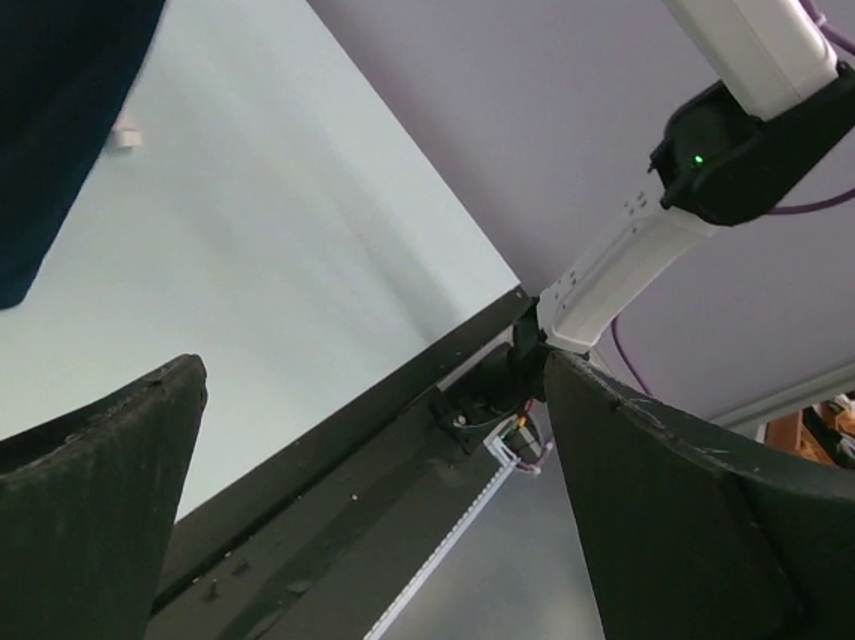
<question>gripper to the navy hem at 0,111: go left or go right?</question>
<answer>left</answer>
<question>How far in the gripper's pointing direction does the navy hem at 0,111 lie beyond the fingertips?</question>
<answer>approx. 200 mm</answer>
